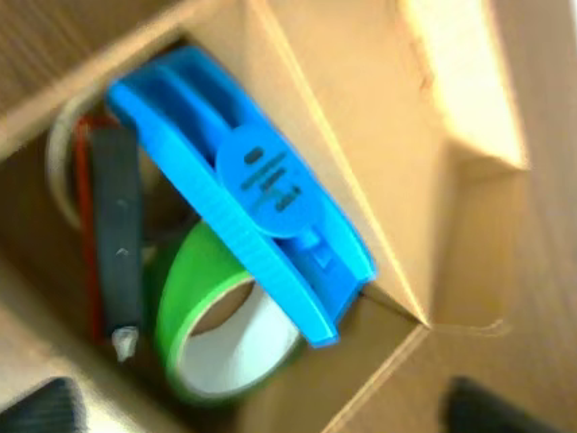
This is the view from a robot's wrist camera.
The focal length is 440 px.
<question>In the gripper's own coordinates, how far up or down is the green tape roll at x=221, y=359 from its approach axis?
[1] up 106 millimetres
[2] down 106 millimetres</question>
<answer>[2] down 106 millimetres</answer>
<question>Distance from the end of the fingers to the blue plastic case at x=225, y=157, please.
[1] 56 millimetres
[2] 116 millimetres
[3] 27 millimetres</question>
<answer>[2] 116 millimetres</answer>
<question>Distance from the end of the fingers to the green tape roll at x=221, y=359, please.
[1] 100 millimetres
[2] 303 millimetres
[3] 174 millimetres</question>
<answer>[3] 174 millimetres</answer>
